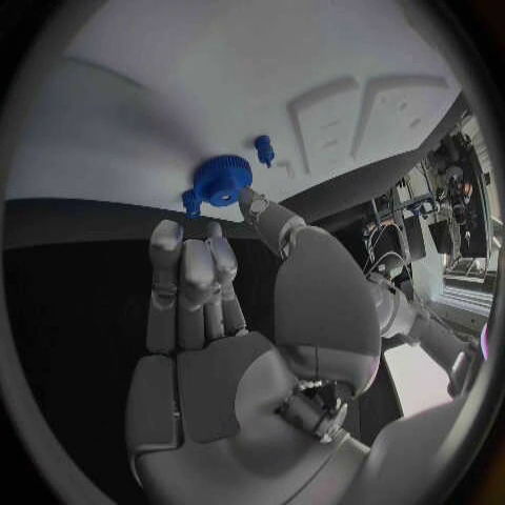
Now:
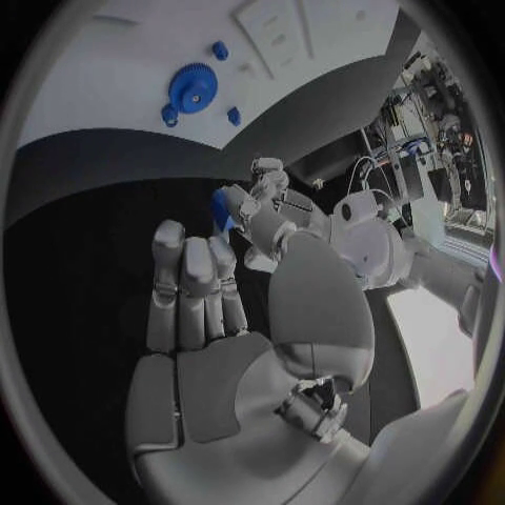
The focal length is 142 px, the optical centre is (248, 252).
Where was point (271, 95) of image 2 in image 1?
[302, 184]
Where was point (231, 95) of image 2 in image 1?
[262, 186]
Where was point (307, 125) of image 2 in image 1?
[325, 202]
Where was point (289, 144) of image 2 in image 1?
[304, 215]
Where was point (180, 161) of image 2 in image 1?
[194, 228]
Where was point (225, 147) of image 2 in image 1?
[243, 220]
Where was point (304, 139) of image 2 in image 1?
[319, 211]
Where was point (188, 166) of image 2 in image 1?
[202, 232]
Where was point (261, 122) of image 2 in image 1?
[283, 202]
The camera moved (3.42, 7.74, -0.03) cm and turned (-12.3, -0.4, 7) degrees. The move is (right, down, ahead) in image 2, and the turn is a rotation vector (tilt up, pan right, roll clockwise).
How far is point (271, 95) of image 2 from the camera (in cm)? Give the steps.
In image 1: (302, 184)
Lens distortion: too large to triangulate
Depth by eye ≈ 18.9 cm
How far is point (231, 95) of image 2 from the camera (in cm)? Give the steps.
In image 1: (262, 186)
Lens distortion: too large to triangulate
Depth by eye ≈ 16.4 cm
